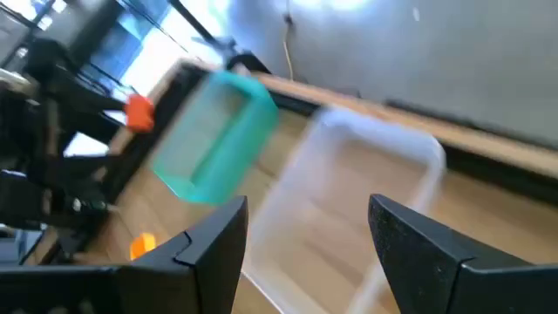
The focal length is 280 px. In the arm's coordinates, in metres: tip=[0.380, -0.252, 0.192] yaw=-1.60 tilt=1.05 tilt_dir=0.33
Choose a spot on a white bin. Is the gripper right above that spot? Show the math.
White bin: pixel (361, 157)
Where the gripper would land: (412, 284)
Offset right in the image: about -0.021 m
Offset up in the image: about 0.134 m
Image right, in the arm's axes = (cos(yaw), sin(yaw)) = (cos(-1.60), sin(-1.60)) = (-0.029, -1.000)
Image up, in the arm's axes = (-sin(yaw), cos(yaw)) = (1.000, -0.029)
Move = offset right * image right + offset up * image up = -0.021 * (-0.029, -1.000) + 0.134 * (1.000, -0.029) = (0.135, 0.017) m
Target = tip + move = (0.380, -0.252) + (0.135, 0.017) = (0.515, -0.235) m
Length of the move = sqrt(0.135^2 + 0.017^2) = 0.136 m
Lined up (within 0.02 m)? 0.136 >= 0.02, so no
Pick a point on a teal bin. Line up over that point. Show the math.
Teal bin: pixel (221, 129)
Where the gripper would land: (412, 284)
Offset right in the image: about -0.243 m
Offset up in the image: about 0.263 m
Image right, in the arm's axes = (cos(yaw), sin(yaw)) = (cos(-1.60), sin(-1.60)) = (-0.029, -1.000)
Image up, in the arm's axes = (-sin(yaw), cos(yaw)) = (1.000, -0.029)
Move = offset right * image right + offset up * image up = -0.243 * (-0.029, -1.000) + 0.263 * (1.000, -0.029) = (0.270, 0.235) m
Target = tip + move = (0.380, -0.252) + (0.270, 0.235) = (0.650, -0.017) m
Length of the move = sqrt(0.270^2 + 0.235^2) = 0.358 m
Lined up to begin with (within 0.02 m)? 0.358 >= 0.02, so no
